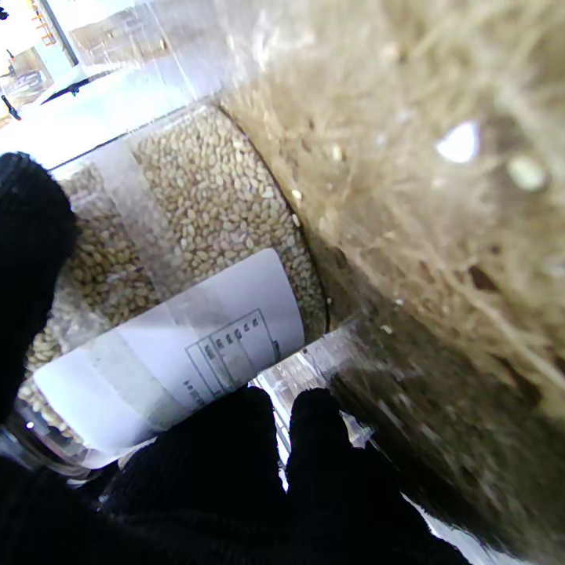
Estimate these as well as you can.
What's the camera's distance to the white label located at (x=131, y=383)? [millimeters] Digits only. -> 96
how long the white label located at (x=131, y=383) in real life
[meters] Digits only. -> 0.060
